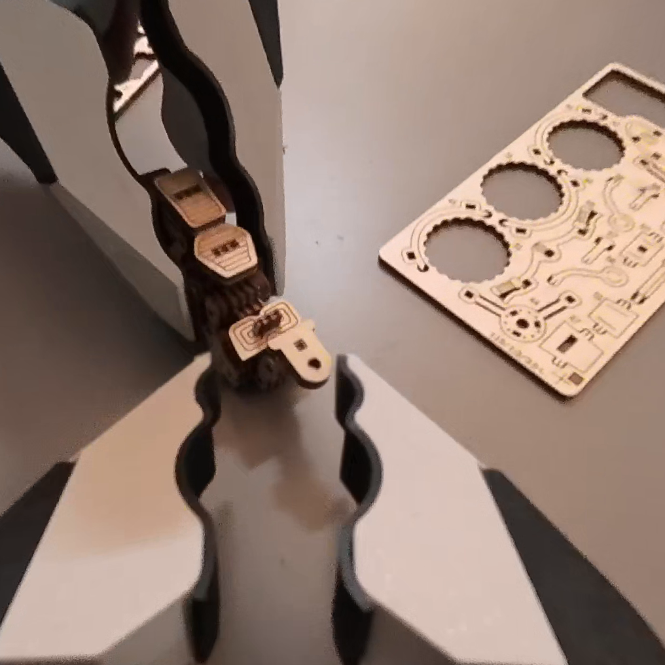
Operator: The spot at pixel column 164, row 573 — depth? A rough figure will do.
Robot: In camera coordinates, the spot at pixel column 164, row 573 has a depth of 7 cm.
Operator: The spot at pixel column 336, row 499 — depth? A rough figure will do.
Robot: In camera coordinates, the spot at pixel column 336, row 499 has a depth of 17 cm.
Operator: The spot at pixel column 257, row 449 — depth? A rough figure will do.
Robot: In camera coordinates, the spot at pixel column 257, row 449 has a depth of 17 cm.
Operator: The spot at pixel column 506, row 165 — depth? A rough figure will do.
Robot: In camera coordinates, the spot at pixel column 506, row 165 has a depth of 25 cm.
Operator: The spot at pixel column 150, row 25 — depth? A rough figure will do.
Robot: In camera coordinates, the spot at pixel column 150, row 25 has a depth of 16 cm.
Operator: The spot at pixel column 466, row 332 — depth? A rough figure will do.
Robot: In camera coordinates, the spot at pixel column 466, row 332 has a depth of 20 cm.
